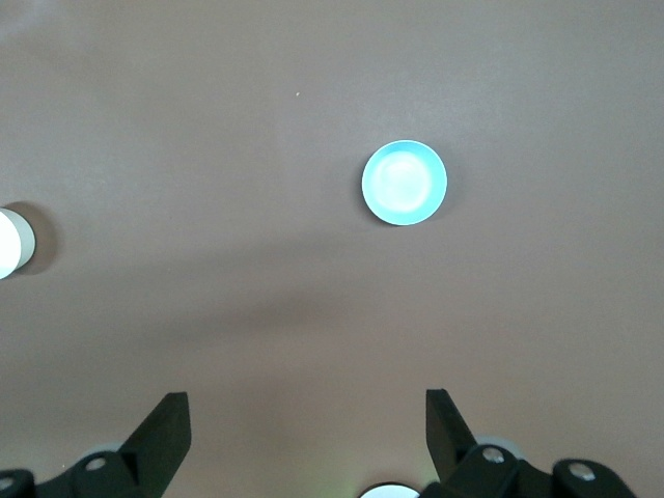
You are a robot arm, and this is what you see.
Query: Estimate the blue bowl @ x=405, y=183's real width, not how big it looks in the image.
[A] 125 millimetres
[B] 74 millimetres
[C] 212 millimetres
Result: [A]
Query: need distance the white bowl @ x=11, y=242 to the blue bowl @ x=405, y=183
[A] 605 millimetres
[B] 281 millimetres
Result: [A]
